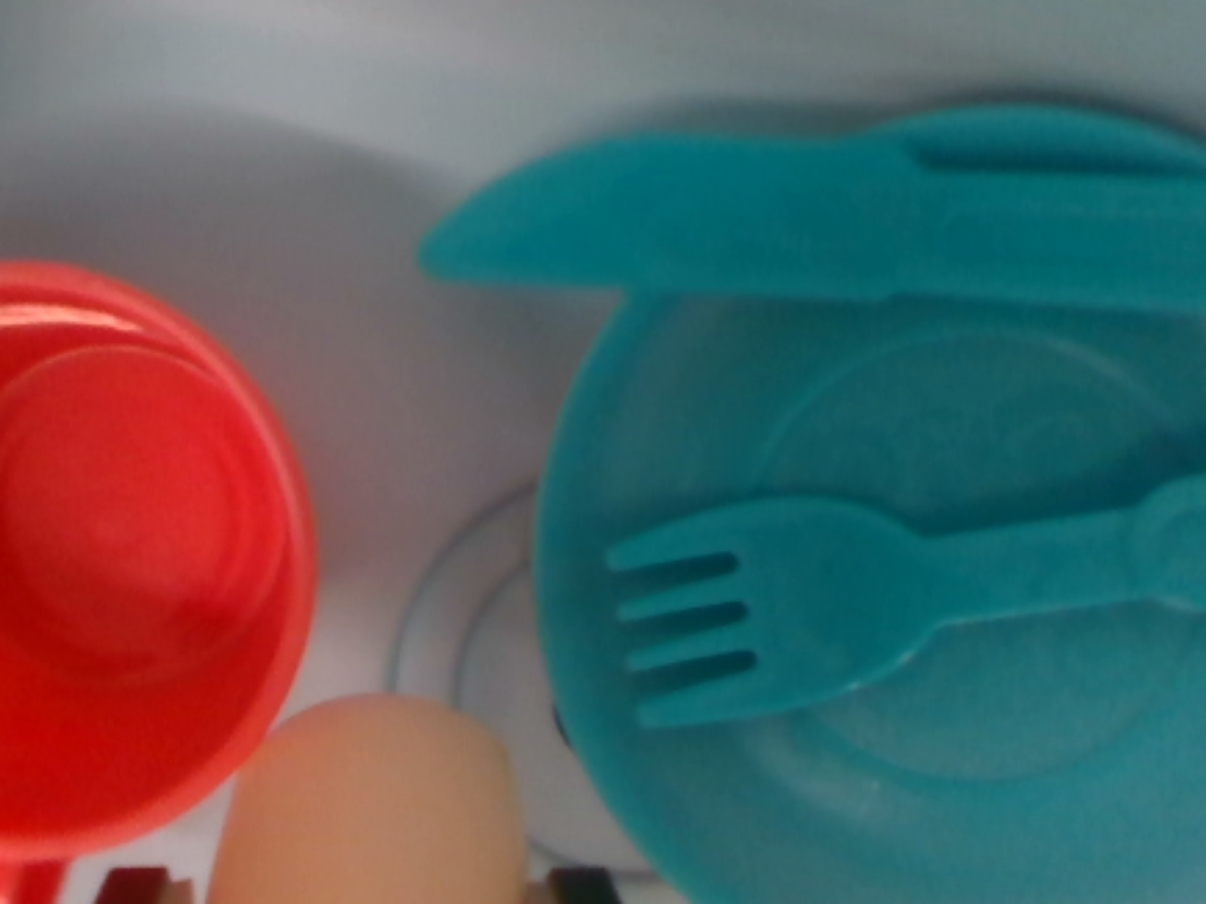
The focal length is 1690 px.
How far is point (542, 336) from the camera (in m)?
0.20
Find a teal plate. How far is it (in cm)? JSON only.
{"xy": [949, 780], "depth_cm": 19.3}
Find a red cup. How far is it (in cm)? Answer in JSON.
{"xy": [20, 558], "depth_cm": 20.6}
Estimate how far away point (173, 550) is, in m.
0.20
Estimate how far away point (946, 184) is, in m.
0.18
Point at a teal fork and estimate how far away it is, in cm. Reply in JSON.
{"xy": [855, 600], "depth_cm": 19.1}
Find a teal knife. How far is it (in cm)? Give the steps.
Location: (824, 212)
Edge pixels: (829, 297), (835, 139)
Apparent size = √((835 - 829)² + (297 - 139)²) = 158 px
Actual size ≈ 1.7 cm
Distance from the camera = focal length · actual size / apparent size = 1690 · 1.7 / 158 = 18.2 cm
